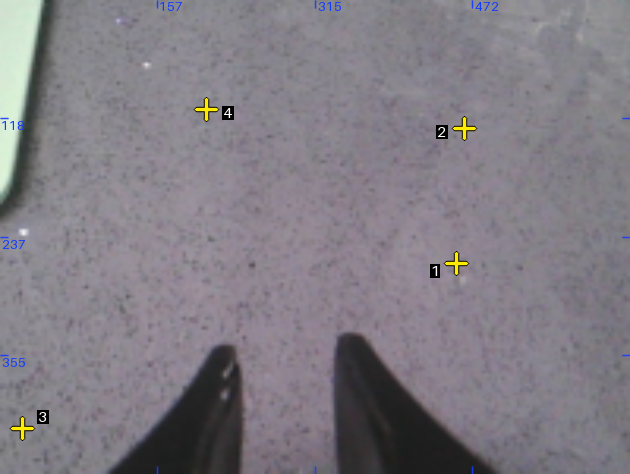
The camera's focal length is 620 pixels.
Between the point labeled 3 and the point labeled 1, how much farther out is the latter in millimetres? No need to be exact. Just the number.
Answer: 87
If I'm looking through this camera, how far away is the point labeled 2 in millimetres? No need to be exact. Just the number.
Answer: 413
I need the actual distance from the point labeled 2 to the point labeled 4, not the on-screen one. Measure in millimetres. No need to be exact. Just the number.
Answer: 168
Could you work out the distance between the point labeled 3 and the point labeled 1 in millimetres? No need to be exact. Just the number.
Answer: 228
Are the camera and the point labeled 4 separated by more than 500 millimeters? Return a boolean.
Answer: False
